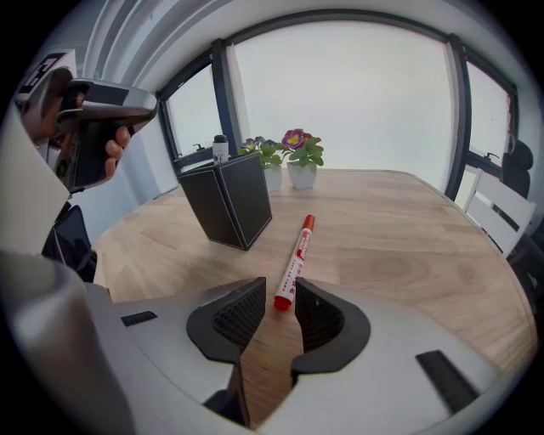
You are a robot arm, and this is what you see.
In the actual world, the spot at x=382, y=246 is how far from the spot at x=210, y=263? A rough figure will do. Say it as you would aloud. twenty-three centimetres
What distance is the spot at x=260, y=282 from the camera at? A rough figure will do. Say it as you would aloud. ten centimetres
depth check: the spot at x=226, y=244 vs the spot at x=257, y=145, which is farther the spot at x=257, y=145
